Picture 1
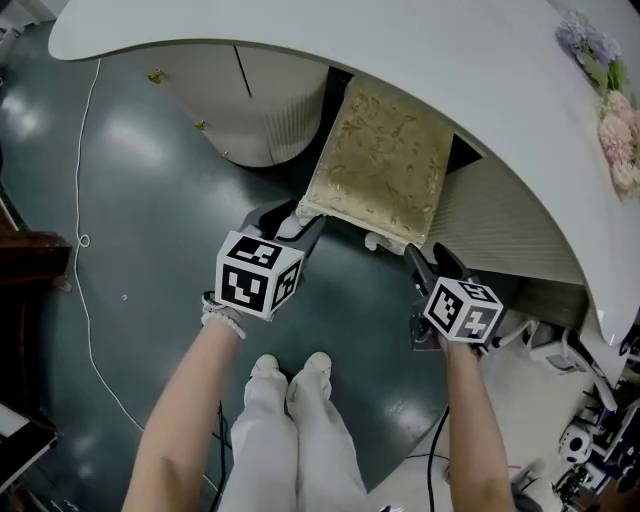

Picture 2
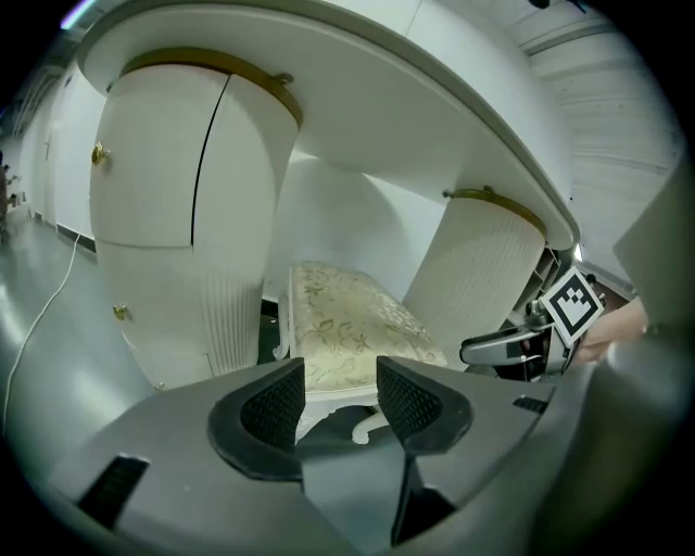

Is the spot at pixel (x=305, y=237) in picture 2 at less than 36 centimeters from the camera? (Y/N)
N
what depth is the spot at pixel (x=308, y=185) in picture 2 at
56.5 centimeters, roughly.
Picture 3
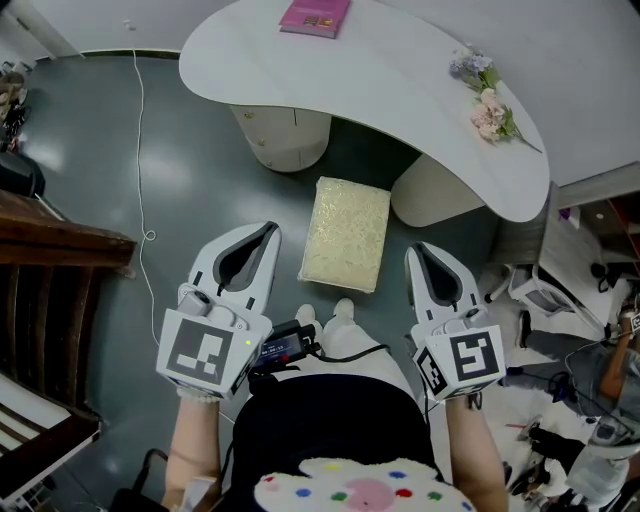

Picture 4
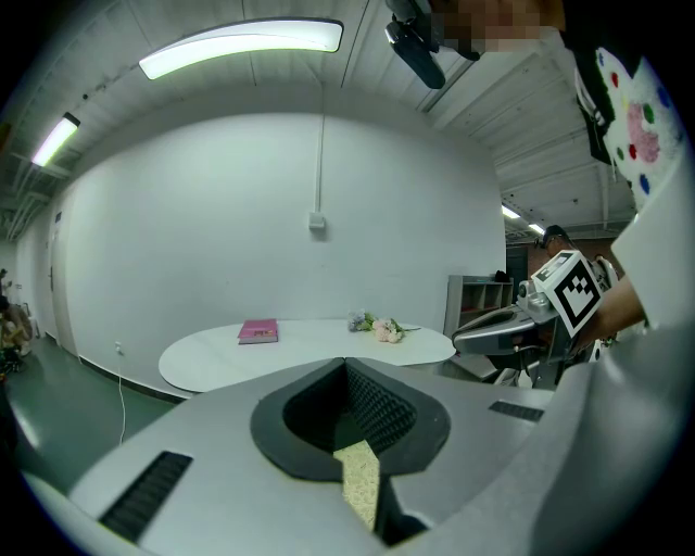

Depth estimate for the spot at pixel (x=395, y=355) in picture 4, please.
It's about 59.0 centimeters away.
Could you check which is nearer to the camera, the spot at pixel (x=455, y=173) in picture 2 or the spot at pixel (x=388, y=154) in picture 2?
The closer one is the spot at pixel (x=455, y=173) in picture 2.
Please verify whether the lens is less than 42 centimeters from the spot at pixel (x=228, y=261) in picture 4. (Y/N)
N
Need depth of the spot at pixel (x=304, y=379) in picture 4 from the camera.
It's 7.8 centimeters away.
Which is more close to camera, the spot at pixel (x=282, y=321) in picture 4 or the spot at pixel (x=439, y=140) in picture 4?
Closer: the spot at pixel (x=282, y=321) in picture 4
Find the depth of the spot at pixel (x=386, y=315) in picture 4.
Close to 103.9 centimeters.
